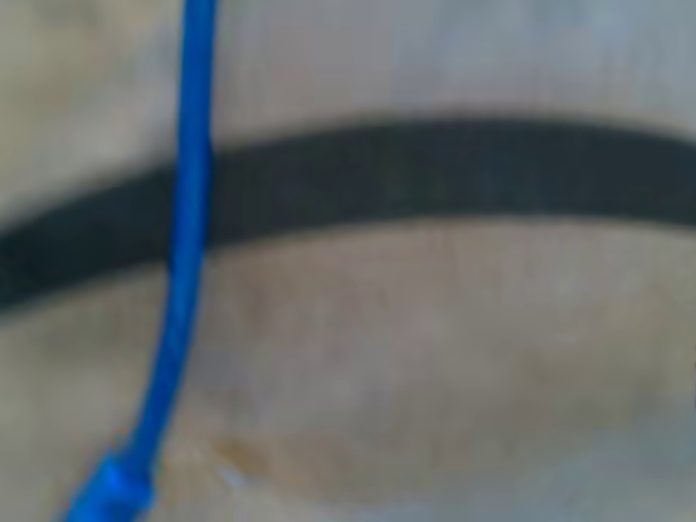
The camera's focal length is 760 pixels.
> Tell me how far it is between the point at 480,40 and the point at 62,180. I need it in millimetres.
93 millimeters.
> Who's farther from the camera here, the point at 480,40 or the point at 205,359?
The point at 205,359.
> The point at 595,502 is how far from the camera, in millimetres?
198 millimeters.
